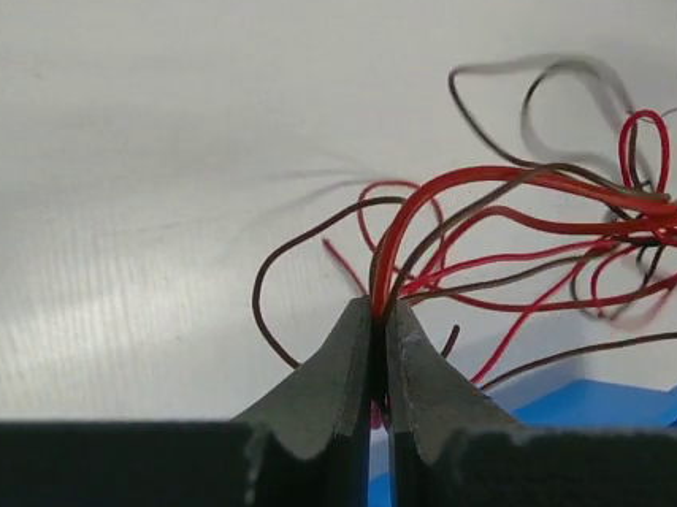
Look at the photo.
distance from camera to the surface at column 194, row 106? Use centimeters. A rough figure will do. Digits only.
32

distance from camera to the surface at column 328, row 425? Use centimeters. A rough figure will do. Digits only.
8

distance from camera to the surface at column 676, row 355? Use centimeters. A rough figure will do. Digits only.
69

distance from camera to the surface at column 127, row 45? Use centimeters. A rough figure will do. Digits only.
30

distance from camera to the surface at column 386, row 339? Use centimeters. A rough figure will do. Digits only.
13

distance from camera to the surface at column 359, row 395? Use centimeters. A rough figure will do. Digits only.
9

